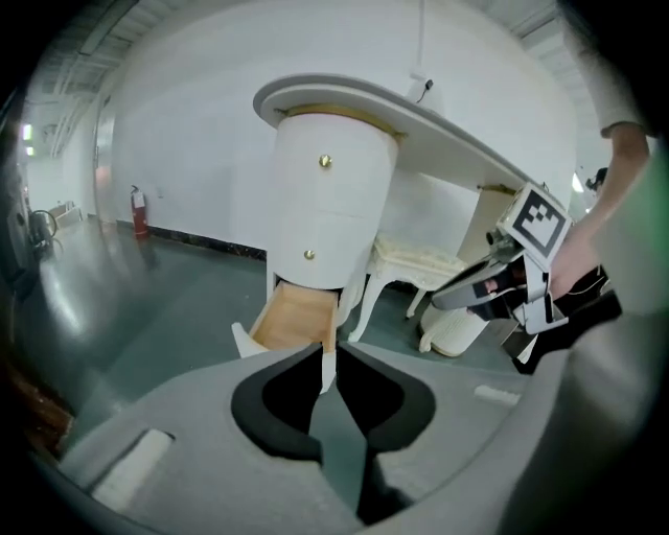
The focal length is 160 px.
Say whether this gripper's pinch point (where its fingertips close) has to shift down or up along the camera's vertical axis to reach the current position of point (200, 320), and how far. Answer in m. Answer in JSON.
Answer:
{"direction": "down", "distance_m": 0.190}

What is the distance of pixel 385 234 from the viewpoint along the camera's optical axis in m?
0.597

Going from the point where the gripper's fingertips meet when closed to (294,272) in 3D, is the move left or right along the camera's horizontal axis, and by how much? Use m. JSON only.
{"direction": "left", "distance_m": 0.123}

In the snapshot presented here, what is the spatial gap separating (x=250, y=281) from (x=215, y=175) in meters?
0.755

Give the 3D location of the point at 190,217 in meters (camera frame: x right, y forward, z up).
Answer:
(-1.112, 0.964, 0.370)

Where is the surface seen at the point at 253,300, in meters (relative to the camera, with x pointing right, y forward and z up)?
(-0.396, 0.731, -0.178)

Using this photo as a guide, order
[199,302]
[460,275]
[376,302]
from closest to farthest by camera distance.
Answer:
[460,275]
[199,302]
[376,302]

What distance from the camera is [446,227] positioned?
0.830m

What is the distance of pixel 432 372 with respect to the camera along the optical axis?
6.0cm

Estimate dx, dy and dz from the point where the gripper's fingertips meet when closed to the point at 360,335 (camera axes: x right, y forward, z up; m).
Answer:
(0.102, 0.492, -0.235)

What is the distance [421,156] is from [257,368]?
0.685 metres

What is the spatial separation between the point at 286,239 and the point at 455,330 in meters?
0.767

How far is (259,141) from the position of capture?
728 mm

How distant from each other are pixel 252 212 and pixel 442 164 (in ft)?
3.335

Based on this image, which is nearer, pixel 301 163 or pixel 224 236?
pixel 301 163

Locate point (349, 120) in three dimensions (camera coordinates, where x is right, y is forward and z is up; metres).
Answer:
(0.038, 0.281, 0.325)

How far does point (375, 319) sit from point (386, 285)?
332 mm

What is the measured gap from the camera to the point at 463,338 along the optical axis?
55.3 cm

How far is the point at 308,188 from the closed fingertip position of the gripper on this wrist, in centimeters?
35.2

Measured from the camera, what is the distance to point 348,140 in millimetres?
304

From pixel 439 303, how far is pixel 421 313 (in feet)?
2.712

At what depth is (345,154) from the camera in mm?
319

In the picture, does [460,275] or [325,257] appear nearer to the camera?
[460,275]

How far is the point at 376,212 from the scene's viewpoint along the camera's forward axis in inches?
17.34

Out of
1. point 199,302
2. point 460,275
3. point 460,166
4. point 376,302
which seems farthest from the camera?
point 376,302

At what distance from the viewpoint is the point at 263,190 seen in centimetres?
84.8

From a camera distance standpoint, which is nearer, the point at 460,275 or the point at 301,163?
the point at 460,275
